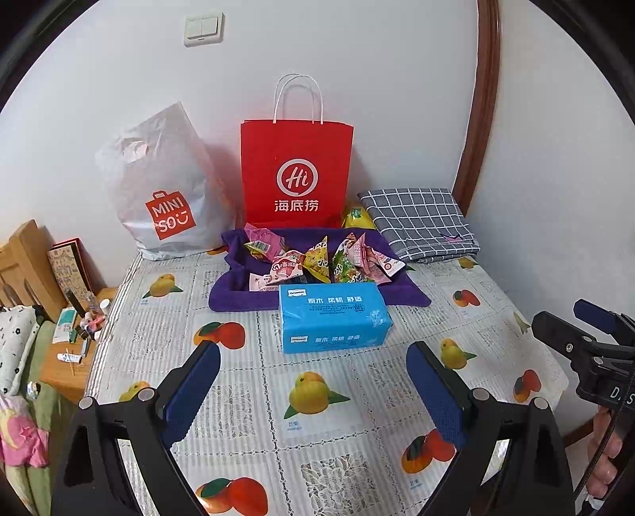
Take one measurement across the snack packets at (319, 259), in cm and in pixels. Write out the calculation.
Physical size ≈ 4.8 cm
Edges: (303, 261), (328, 259)
Apparent size = √((328 − 303)² + (261 − 259)²) = 25 px
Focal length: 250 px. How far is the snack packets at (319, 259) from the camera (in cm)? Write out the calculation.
Depth = focal length × physical size ÷ apparent size = 250 × 4.8 ÷ 25 = 48.0 cm
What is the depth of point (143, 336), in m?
0.322
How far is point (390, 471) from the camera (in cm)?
21.0
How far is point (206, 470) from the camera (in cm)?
19.3
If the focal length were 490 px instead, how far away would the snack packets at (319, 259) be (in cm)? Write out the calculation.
Depth = focal length × physical size ÷ apparent size = 490 × 4.8 ÷ 25 = 94.1 cm
